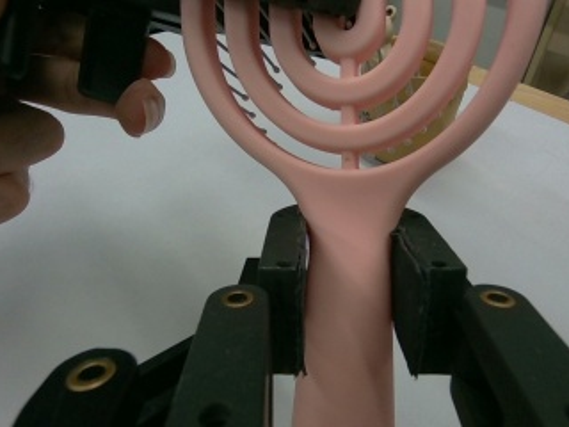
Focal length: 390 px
Is the handle at pixel (349, 294) less than 4.2 centimetres away from where the picture was taken?

No

Checking: how far is the surface at (40, 216) from the handle at pixel (349, 294)? No need to be exact.

26 centimetres

In terms of distance to the camera, which is greater: the surface at (248, 317) or the surface at (560, 226)?

The surface at (560, 226)

Camera-to-surface at (482, 379) range? No need to be exact.

6 centimetres

How far is the surface at (111, 164) from me, looking through this camera? No need to be exact.

31 centimetres

distance camera the surface at (294, 128)
No need to be exact.

9 centimetres

